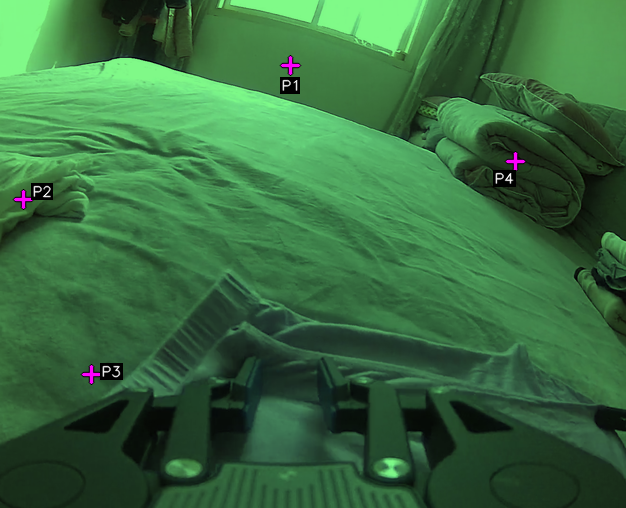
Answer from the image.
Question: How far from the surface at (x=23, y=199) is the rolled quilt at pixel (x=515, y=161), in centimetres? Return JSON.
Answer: {"answer_cm": 120.7}

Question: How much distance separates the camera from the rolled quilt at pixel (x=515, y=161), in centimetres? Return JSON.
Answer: {"answer_cm": 99.2}

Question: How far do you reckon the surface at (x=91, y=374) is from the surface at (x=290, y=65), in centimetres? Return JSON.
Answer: {"answer_cm": 253.5}

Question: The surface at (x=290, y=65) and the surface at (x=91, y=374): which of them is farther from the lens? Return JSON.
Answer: {"answer": "surface at (x=290, y=65)"}

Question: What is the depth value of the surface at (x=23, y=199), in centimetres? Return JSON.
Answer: {"answer_cm": 17.5}

